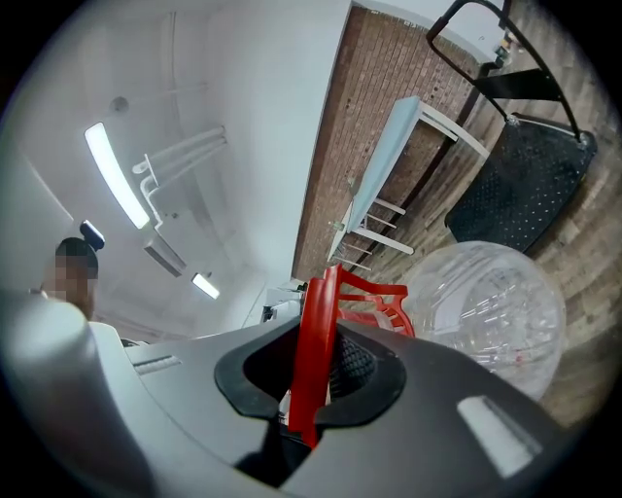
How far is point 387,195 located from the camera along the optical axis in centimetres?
164.6

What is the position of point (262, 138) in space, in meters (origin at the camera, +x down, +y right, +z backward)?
(-1.258, -0.584, -1.452)

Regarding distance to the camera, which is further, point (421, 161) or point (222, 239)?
point (222, 239)

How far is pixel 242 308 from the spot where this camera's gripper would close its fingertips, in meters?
4.304

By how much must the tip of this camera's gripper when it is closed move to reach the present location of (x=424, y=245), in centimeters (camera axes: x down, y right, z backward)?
(-5.5, 102.0, -104.4)

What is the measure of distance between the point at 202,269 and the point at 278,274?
2171 mm

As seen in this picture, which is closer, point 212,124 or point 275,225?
point 212,124

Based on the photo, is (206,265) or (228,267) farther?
(228,267)

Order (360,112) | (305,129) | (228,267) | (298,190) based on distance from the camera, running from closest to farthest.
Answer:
(360,112) → (305,129) → (298,190) → (228,267)

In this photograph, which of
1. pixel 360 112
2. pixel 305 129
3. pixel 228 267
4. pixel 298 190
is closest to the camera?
pixel 360 112

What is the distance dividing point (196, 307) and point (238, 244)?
6.626 feet

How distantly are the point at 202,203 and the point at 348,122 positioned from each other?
236.8 cm

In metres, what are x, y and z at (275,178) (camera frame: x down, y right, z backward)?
(-0.901, -0.497, -1.834)

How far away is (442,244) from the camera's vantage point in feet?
3.026

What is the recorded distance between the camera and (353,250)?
8.310ft

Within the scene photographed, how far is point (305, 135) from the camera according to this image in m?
1.325

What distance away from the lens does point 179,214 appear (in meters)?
1.404

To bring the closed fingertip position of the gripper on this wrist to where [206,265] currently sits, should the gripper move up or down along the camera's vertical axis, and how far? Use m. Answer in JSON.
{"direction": "down", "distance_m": 0.306}

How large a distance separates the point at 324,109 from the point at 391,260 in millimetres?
1830

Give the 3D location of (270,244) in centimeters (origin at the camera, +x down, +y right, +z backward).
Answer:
(-2.6, -89.9, -307.2)

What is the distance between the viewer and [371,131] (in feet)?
3.919

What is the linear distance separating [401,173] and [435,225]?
2.324 ft

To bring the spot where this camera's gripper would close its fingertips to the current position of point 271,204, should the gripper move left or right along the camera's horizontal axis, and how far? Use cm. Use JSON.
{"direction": "left", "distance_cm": 63.7}

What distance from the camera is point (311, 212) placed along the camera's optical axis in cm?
225.0

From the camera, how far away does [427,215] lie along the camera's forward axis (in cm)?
121.5

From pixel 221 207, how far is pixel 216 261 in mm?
1221

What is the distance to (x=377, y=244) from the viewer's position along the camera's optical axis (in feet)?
7.412
